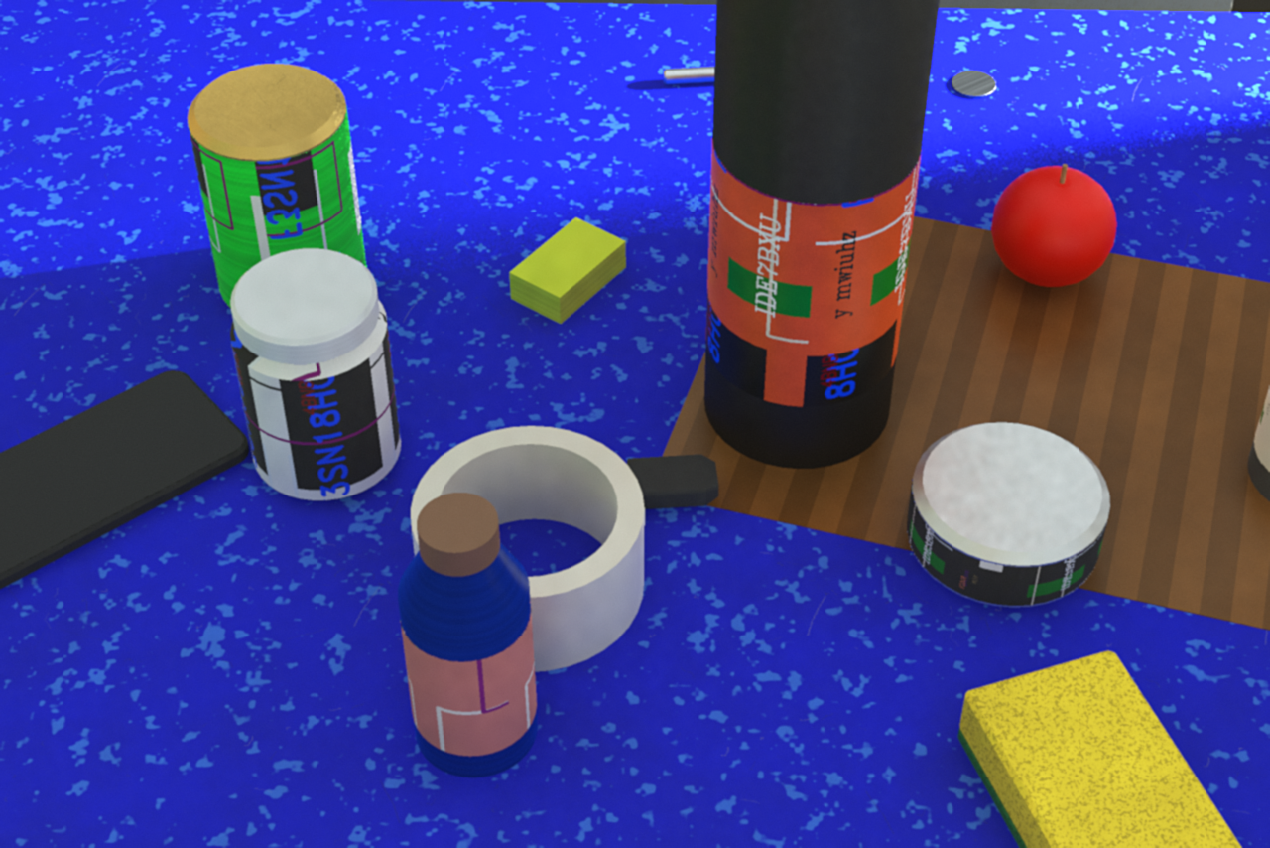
How long do you think the block at (568, 270) is?
(A) 3.1 centimeters
(B) 19.9 centimeters
(C) 5.8 centimeters
(D) 10.7 centimeters
Answer: C
Quick check: width of the block at (568, 270)?
(A) 1.8 centimeters
(B) 3.7 centimeters
Answer: B
